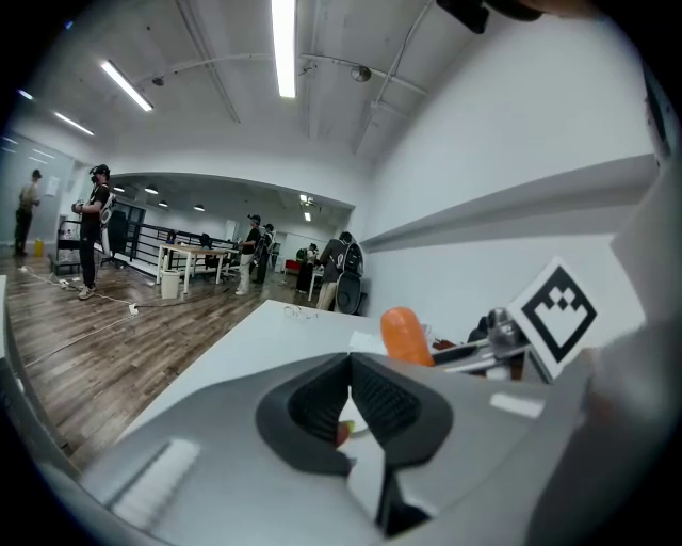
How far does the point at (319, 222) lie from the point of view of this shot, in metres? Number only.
4.524

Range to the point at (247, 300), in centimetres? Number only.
242.6

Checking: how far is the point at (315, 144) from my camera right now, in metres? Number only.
2.249

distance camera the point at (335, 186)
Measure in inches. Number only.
92.8

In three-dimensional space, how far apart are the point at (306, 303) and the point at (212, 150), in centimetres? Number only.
329.5

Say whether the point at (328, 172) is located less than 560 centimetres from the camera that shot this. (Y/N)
Y

